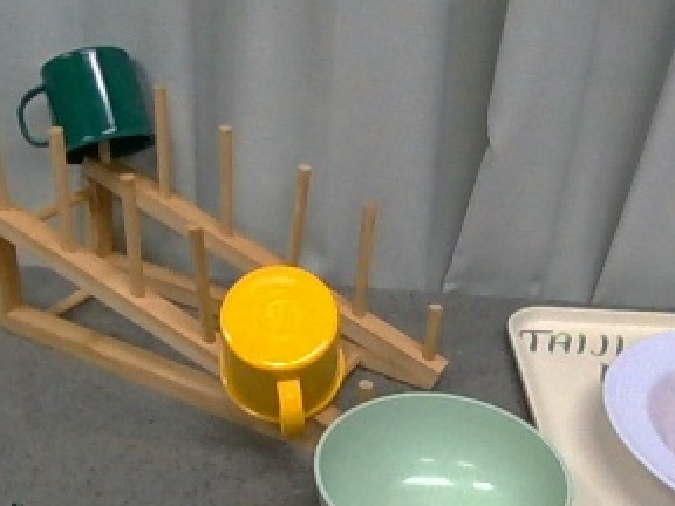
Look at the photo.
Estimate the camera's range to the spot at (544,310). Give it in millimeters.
758
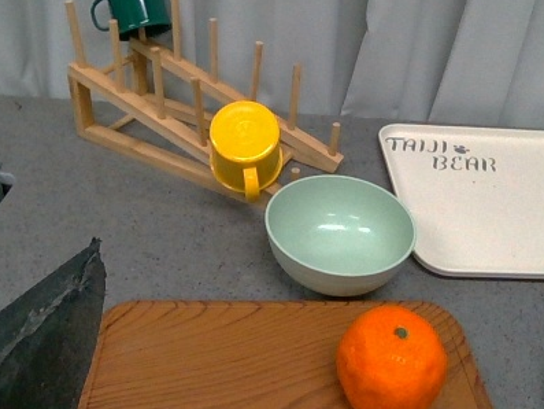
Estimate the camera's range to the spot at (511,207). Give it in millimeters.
622
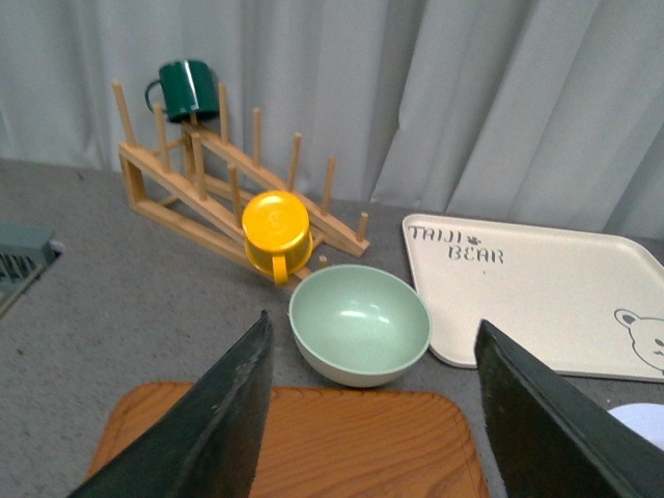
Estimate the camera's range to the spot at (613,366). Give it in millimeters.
457
